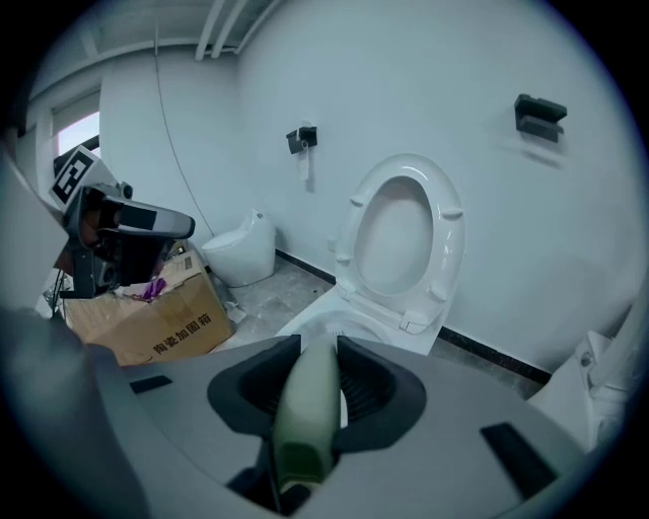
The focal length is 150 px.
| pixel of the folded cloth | folded cloth not found |
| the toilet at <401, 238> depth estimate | 41.1 cm |
